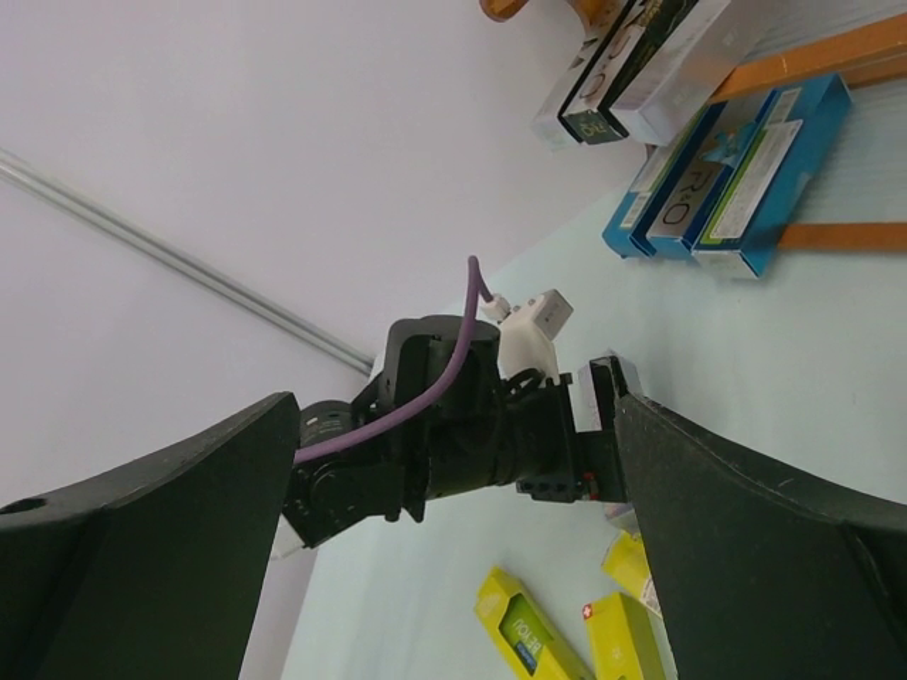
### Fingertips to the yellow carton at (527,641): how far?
The gap from the gripper tips to the yellow carton at (527,641) is around 38.7 cm.

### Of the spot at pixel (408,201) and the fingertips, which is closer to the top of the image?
The spot at pixel (408,201) is nearer the top of the image than the fingertips.

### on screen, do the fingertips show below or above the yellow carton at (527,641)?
In the photo, the fingertips are above the yellow carton at (527,641).

